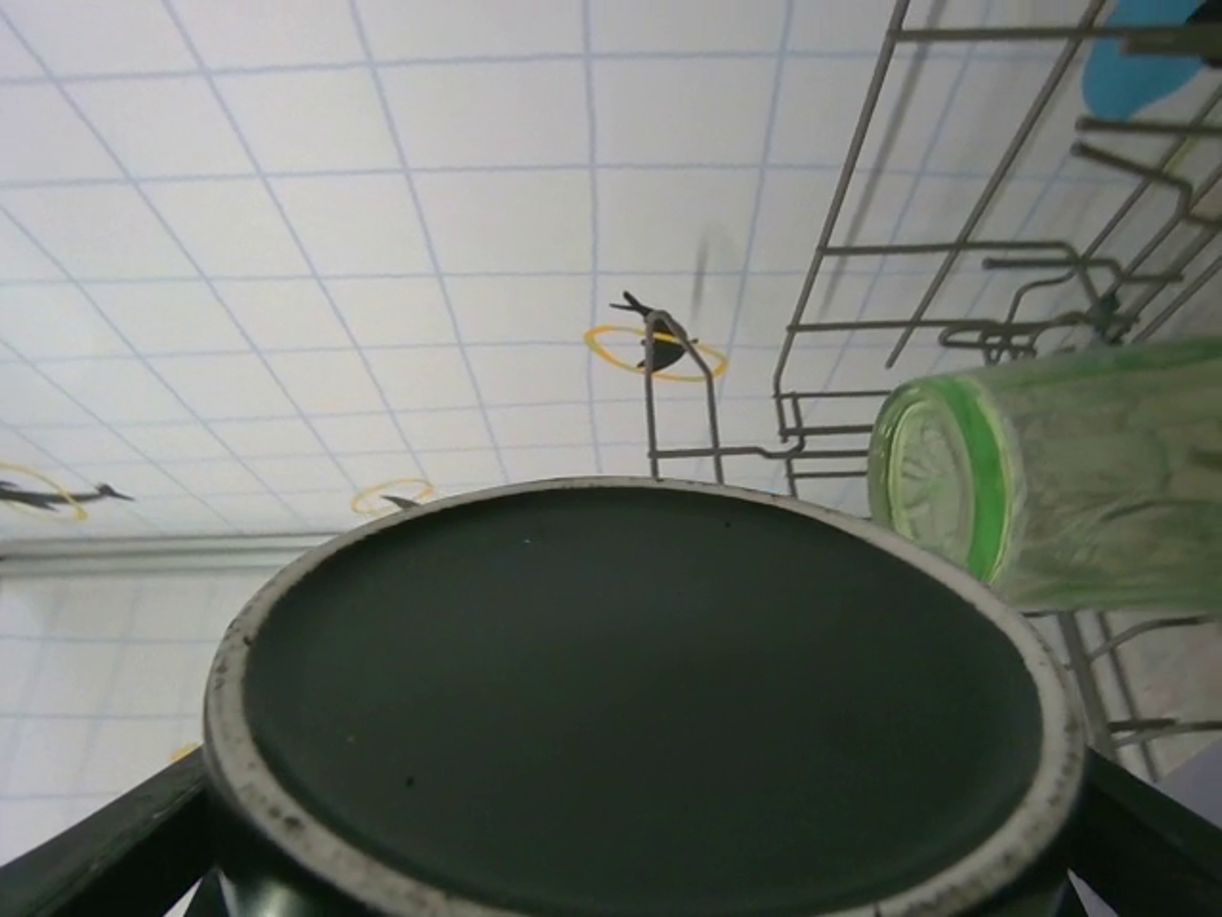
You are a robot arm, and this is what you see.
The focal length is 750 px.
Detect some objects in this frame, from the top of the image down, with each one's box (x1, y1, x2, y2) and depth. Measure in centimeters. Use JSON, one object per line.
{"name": "metal wire dish rack", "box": [643, 0, 1222, 779], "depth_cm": 35.5}
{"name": "blue plastic object", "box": [1083, 0, 1203, 120], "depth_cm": 33.4}
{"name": "green glass jar", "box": [869, 338, 1222, 611], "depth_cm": 16.9}

